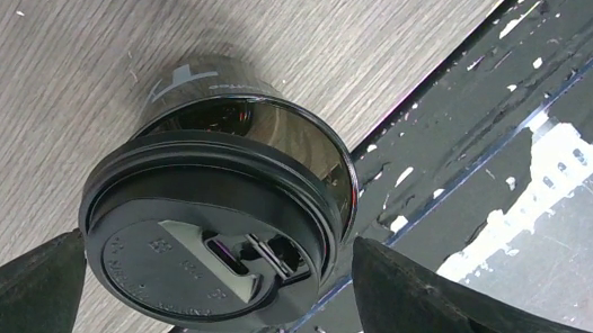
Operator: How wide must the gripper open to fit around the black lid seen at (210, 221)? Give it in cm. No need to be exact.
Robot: approximately 8 cm
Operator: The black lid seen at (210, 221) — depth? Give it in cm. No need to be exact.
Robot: approximately 14 cm
